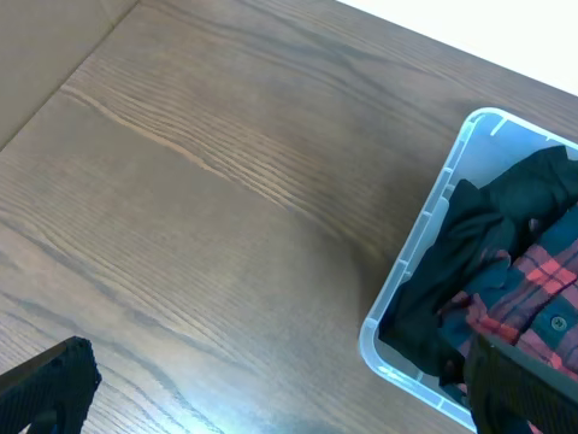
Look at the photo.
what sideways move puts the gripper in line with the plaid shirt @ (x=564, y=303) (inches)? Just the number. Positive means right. 9.2
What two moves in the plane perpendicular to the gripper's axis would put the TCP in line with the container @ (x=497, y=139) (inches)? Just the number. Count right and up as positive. (9.0, -1.2)
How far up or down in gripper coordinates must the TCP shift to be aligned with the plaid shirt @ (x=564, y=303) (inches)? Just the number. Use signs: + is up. -4.9
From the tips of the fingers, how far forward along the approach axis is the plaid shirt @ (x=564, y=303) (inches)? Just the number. 7.0
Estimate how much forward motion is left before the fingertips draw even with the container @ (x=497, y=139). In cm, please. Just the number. 31.8
